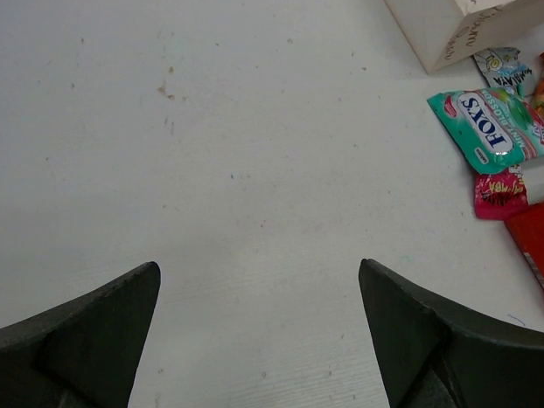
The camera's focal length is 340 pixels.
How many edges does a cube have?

Twelve edges

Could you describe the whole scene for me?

Two dark gripper fingers reach in from the bottom corners over a mostly empty, whitish surface with small specks and stains. Along the right side are a teal packet marked Fox's, a magenta packet and a red item cut off by the edge. Part of a pale box with printing on it sits at the top right.

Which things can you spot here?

Two dark gripper fingers, a white box, a teal Fox's packet, a magenta packet, a red item and parts of other wrappers on a pale surface.

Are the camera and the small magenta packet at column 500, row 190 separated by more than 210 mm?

yep

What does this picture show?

A pale, marked surface is seen between two dark gripper fingers, with colourful packets and the corner of a box at the right.

